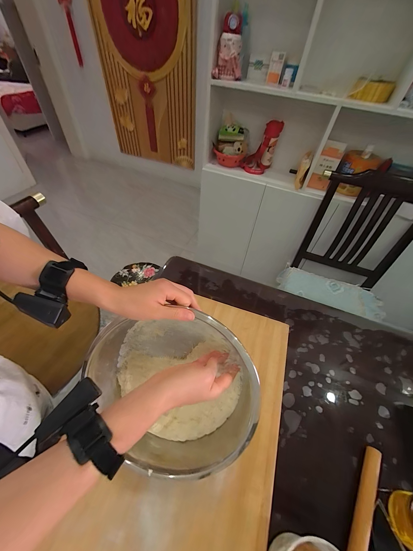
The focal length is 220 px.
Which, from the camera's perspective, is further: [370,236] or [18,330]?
[370,236]

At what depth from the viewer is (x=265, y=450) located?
1.417ft

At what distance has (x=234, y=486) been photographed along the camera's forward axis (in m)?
0.40

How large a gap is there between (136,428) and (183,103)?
2.74 meters

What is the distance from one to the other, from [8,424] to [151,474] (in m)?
0.25

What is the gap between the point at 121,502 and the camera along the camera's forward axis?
0.38 metres

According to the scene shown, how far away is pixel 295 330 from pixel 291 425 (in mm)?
241

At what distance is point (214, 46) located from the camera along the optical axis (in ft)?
2.83

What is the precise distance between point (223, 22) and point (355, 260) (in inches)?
47.00

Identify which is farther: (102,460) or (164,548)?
(164,548)

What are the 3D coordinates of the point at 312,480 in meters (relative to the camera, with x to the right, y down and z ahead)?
(0.212, 0.409, 0.433)

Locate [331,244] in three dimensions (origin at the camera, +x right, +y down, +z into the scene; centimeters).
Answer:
(68.9, -16.8, 118.9)

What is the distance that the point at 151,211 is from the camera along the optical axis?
7.584 feet

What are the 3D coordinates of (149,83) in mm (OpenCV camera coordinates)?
(-536, -1788, 2019)

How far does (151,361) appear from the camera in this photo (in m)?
0.46

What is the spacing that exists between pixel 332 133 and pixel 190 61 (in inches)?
63.16

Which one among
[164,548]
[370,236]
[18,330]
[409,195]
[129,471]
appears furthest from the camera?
[370,236]

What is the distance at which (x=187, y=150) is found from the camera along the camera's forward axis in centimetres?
253.9

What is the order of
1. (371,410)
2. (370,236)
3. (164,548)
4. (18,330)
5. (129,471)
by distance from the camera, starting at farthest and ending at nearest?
(370,236) > (18,330) > (371,410) > (129,471) > (164,548)

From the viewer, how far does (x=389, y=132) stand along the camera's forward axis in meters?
0.92

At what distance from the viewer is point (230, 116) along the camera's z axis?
1.24 meters

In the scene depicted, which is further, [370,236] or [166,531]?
[370,236]

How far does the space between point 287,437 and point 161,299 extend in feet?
1.41
